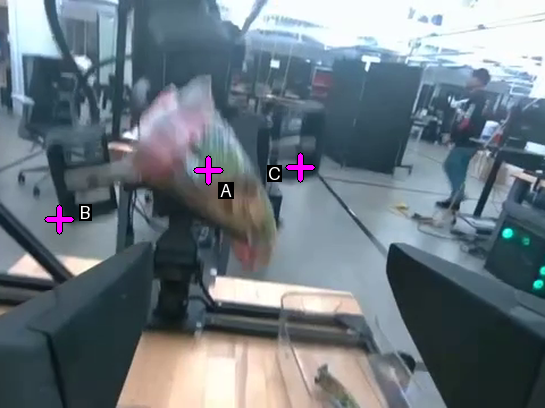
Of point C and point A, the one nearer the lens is point A.
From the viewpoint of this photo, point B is 269 cm away.
